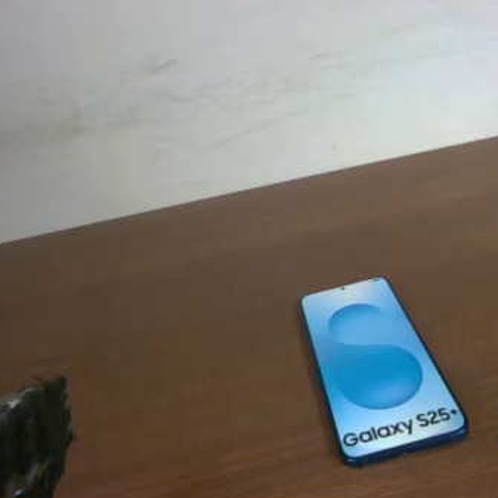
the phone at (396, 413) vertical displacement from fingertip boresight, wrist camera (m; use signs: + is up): -0.144
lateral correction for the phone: right
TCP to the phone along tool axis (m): 0.141
